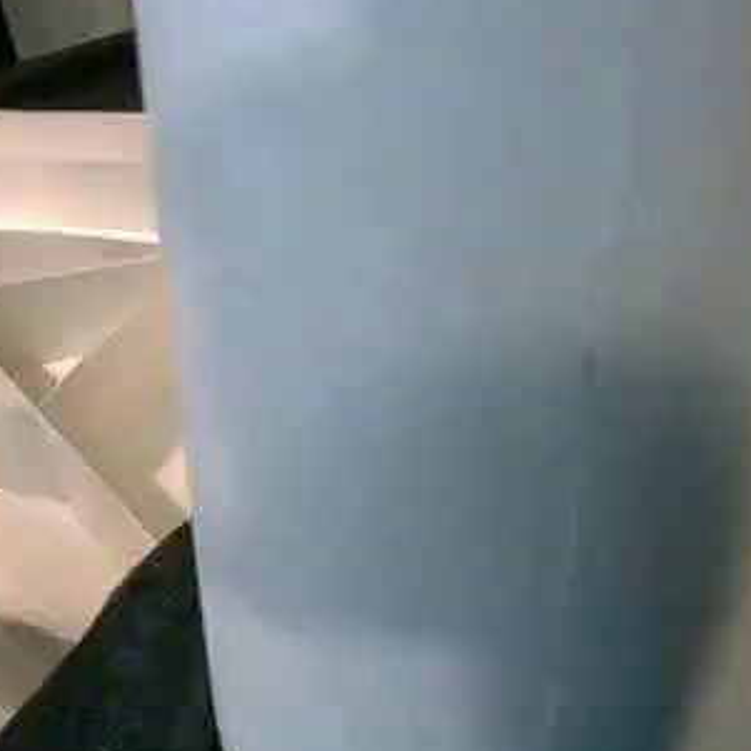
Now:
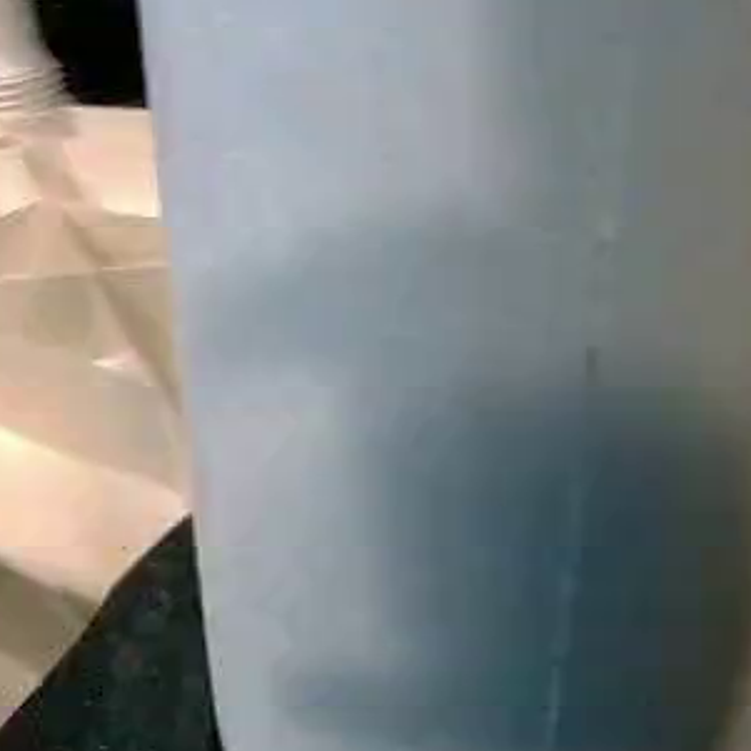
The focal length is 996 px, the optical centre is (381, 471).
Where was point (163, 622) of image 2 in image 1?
on the gripper
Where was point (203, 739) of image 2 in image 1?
on the gripper
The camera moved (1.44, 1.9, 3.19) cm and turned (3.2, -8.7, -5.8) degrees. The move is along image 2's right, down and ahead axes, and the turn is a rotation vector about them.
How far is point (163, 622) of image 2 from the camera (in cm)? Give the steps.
Match in image 1: it moves with the camera, so can't triangulate
Estimated depth: about 7.6 cm
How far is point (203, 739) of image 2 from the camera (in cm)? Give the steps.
Match in image 1: it moves with the camera, so can't triangulate
Estimated depth: about 6.8 cm
